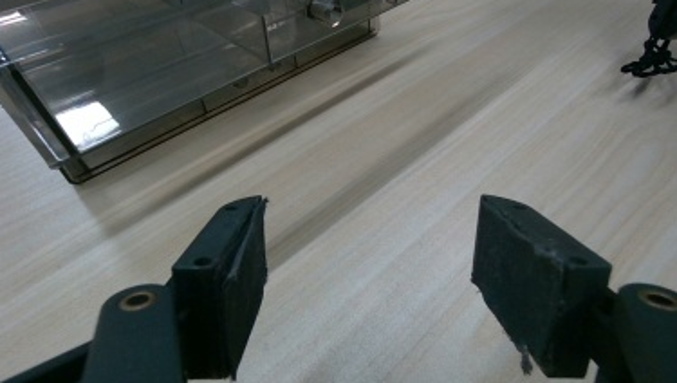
The camera is separated from the spot at pixel <412, 288> by 15.2 centimetres.
The spot at pixel <656, 78> is at a depth of 24.5 centimetres.
The distance from the camera to the spot at pixel <432, 190> comes out to 18.9 centimetres.
Seen from the camera, the spot at pixel <540, 246> lies at a depth of 7.4 centimetres.
